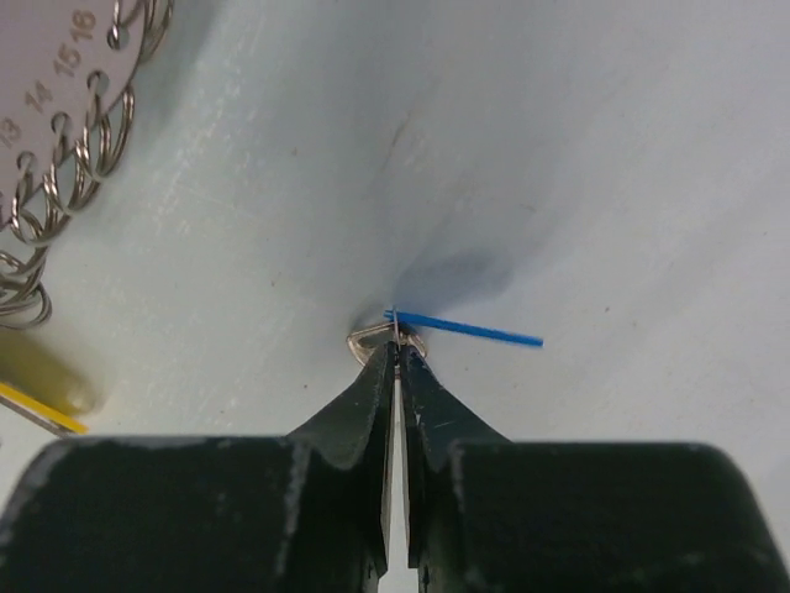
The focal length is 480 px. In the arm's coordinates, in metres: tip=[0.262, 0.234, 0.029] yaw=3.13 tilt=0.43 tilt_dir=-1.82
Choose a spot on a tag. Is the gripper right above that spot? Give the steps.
Tag: at (53, 40)
Spot straight below the gripper: (391, 326)
Gap right in the picture ≈ -0.063 m
Gap up in the picture ≈ 0.086 m
Picture right, in the arm's axes = (cos(yaw), sin(yaw)) = (cos(3.13), sin(3.13)) = (-1.000, 0.012)
Picture up, in the arm's axes = (-sin(yaw), cos(yaw)) = (-0.012, -1.000)
Move = gap right × picture right + gap up × picture up = -0.063 × (-1.000, 0.012) + 0.086 × (-0.012, -1.000) = (0.062, -0.087) m
New position = tip + move = (0.262, 0.234) + (0.062, -0.087) = (0.324, 0.147) m
Distance to move = √(0.062² + (-0.087)²) = 0.107 m
Lined up (within 0.02 m)? 0.107 ≥ 0.02, so no
